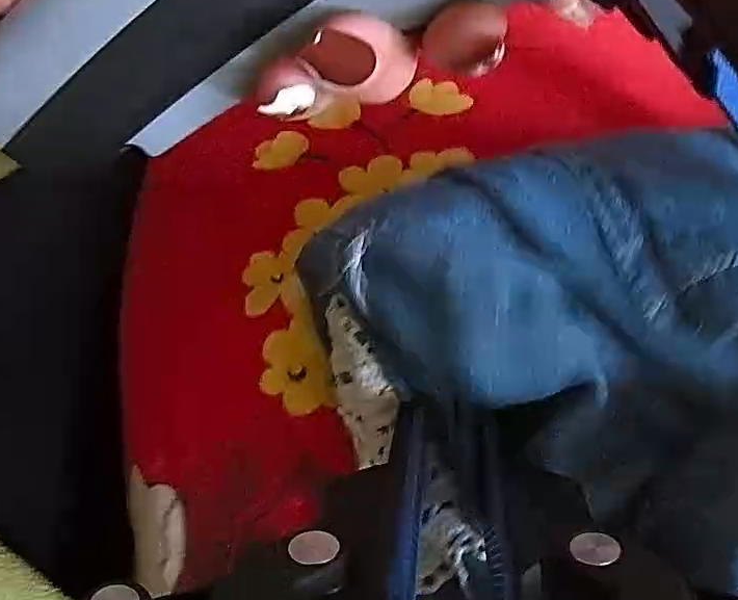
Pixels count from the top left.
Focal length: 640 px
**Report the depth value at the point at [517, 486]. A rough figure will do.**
9 cm

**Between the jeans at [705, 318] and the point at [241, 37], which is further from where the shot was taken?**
the jeans at [705, 318]

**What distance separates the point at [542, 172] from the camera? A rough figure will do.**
13 cm

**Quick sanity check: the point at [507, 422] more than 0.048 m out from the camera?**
yes

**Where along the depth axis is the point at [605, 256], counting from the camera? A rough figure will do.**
12 cm

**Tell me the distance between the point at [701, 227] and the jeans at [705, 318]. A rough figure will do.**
2 cm

